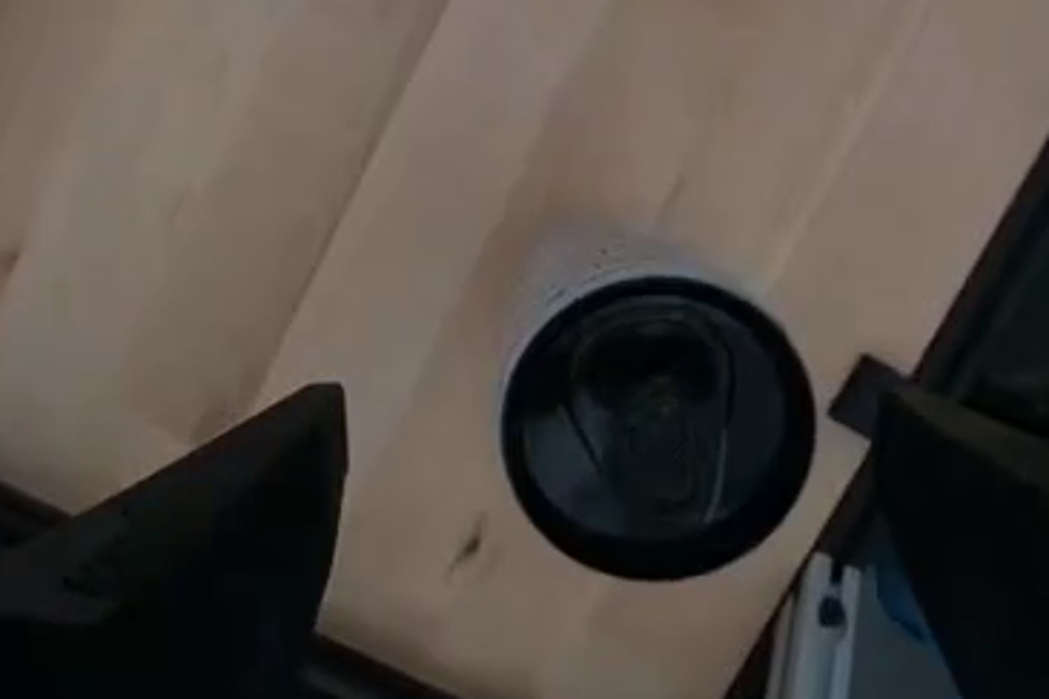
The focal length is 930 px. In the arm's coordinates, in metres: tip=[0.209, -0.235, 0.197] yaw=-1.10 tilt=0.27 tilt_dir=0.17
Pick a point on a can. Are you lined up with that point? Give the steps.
Can: pixel (654, 425)
Going straight down, the gripper lands at: (574, 357)
Offset right in the image ≈ 0.015 m
Offset up in the image ≈ -0.013 m
Image right, in the arm's axes = (cos(yaw), sin(yaw)) = (cos(-1.10), sin(-1.10)) = (0.454, -0.891)
Image up, in the arm's axes = (-sin(yaw), cos(yaw)) = (0.891, 0.454)
Move = offset right × image right + offset up × image up = 0.015 × (0.454, -0.891) + (-0.013) × (0.891, 0.454) = (-0.005, -0.019) m
New position = tip + move = (0.209, -0.235) + (-0.005, -0.019) = (0.204, -0.254) m
Distance to move = √((-0.005)² + (-0.019)²) = 0.01965 m
Lined up (within 0.02 m)? 0.01965 < 0.02, so yes
